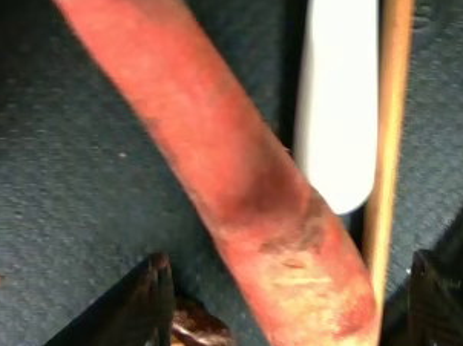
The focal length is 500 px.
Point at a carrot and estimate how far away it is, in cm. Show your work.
Location: (285, 247)
Edges: (166, 158), (251, 104)
Apparent span = sqrt((251 - 166)^2 + (158 - 104)^2) = 101 px
True span ≈ 2.2 cm
Depth = focal length * true span / apparent span = 500 * 2.2 / 101 = 10.9 cm
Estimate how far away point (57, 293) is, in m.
0.141
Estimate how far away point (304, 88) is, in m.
0.135
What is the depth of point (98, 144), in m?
0.135
